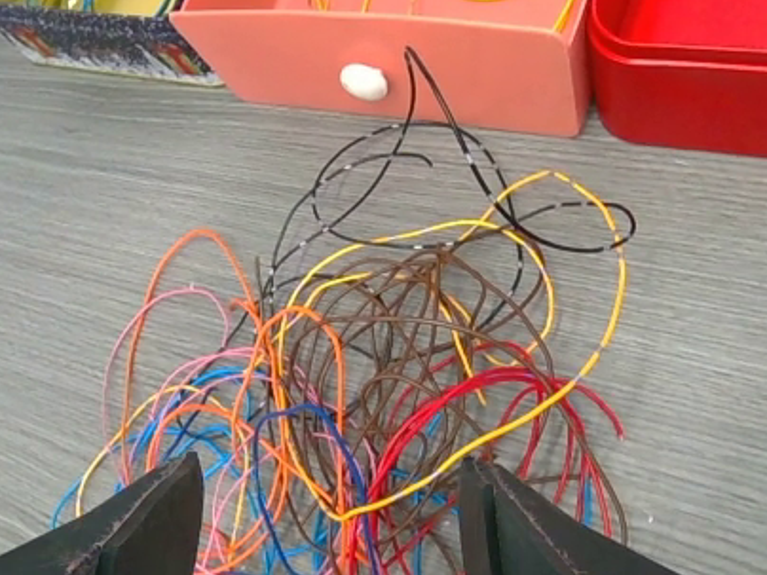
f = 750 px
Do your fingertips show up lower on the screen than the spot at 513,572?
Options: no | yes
no
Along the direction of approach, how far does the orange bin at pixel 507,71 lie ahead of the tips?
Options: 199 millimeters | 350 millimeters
199 millimeters
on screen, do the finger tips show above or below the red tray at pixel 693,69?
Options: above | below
below
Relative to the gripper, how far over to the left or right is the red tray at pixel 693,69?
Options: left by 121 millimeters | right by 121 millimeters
right by 121 millimeters
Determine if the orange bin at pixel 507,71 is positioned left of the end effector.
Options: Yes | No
No
